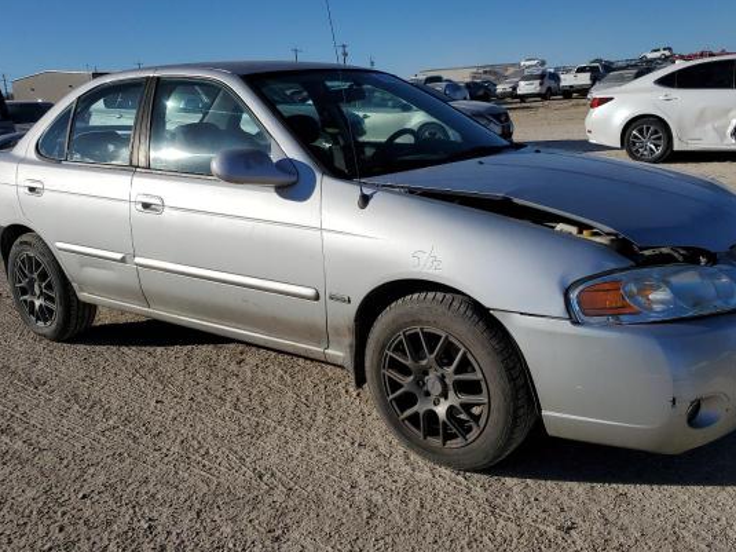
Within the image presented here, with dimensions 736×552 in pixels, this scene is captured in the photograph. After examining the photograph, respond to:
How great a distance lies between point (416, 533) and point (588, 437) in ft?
2.28

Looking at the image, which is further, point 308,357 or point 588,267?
point 308,357

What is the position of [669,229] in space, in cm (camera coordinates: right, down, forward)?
(111, -17, 296)

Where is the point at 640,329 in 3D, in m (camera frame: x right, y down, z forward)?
(0.91, 0.18, 2.68)

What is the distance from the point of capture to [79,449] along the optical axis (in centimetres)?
352

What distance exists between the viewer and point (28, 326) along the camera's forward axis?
5.08 m

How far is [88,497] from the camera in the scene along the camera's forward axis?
122 inches

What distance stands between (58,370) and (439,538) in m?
2.66

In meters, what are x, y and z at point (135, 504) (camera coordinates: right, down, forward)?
(-0.86, 0.85, 3.03)

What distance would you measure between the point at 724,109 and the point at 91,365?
29.6 feet

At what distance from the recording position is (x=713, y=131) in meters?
10.7

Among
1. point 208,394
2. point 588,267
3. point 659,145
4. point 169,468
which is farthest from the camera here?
point 659,145

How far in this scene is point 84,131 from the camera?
4.65 m

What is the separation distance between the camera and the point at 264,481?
3154 millimetres

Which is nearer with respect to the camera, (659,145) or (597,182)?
(597,182)

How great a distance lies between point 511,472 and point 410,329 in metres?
0.68

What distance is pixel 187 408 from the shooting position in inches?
154

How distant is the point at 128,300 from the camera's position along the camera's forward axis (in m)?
4.38

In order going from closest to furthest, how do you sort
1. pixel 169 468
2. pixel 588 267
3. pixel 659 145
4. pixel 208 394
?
pixel 588 267 → pixel 169 468 → pixel 208 394 → pixel 659 145

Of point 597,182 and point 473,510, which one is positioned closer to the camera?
point 473,510

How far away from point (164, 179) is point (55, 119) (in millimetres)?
1299

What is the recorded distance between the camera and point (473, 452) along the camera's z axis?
305 centimetres

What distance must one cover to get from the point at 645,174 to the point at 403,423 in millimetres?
1604
